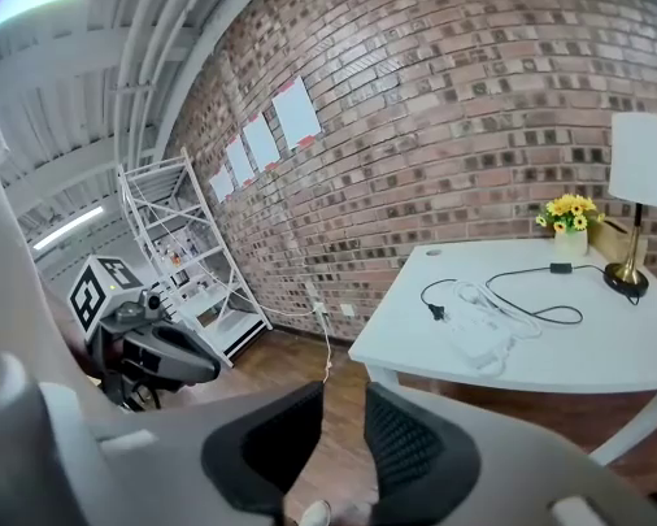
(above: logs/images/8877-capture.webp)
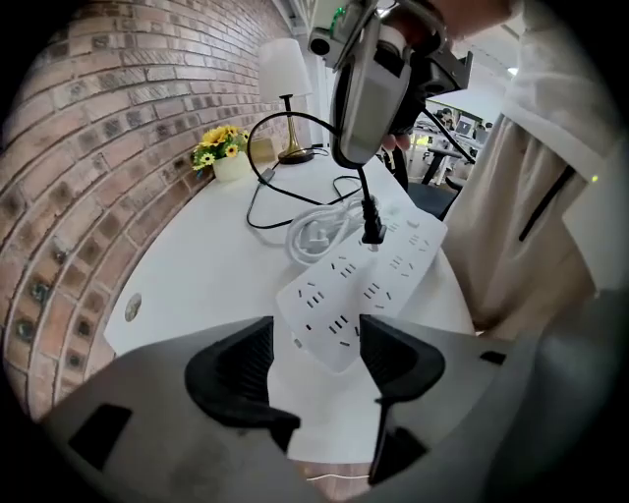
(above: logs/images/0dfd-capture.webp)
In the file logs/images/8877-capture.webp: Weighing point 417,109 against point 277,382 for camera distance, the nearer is point 417,109.
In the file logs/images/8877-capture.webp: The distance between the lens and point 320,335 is 158.8 cm.
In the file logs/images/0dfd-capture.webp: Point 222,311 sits 15.1 cm from the camera.
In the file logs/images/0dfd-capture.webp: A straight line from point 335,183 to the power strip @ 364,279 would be 26.7 cm long.
